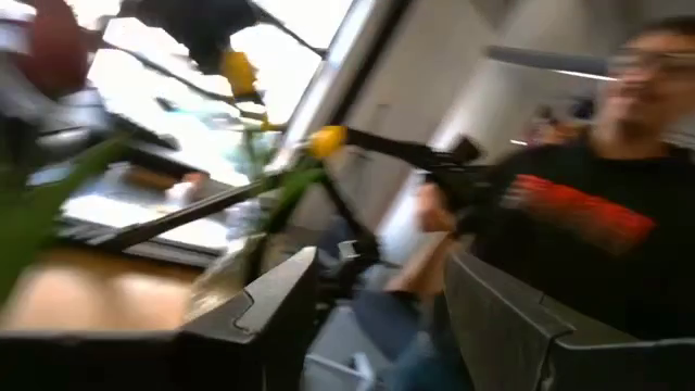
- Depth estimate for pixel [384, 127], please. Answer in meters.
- around 3.65 meters
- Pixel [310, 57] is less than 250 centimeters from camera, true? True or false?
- false
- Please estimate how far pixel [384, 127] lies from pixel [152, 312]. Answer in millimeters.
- around 3362 millimeters
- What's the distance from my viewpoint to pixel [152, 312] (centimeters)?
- around 47 centimeters
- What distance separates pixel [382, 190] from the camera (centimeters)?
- around 376 centimeters
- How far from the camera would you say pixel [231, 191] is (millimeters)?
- around 584 millimeters
